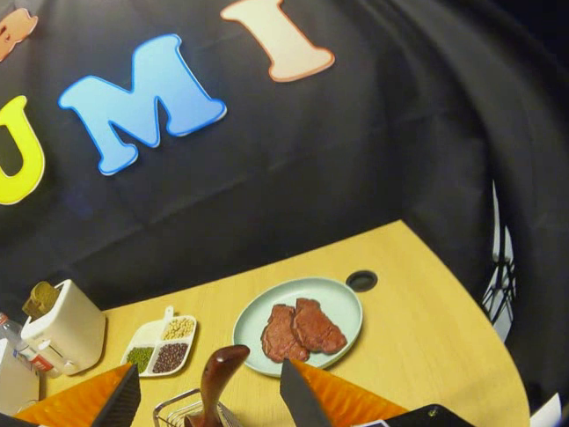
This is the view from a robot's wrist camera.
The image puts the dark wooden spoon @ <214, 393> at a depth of 18.5 cm.
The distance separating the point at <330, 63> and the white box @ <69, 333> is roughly 84.9 cm.
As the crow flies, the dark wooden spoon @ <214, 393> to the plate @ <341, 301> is 28.4 cm.
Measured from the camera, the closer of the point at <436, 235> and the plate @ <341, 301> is the plate @ <341, 301>.
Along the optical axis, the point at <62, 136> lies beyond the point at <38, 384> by 20.2 cm.
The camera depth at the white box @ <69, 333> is 38.6 cm.
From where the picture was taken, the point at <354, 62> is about 55.2 cm away.
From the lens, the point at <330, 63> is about 54.8 cm away.
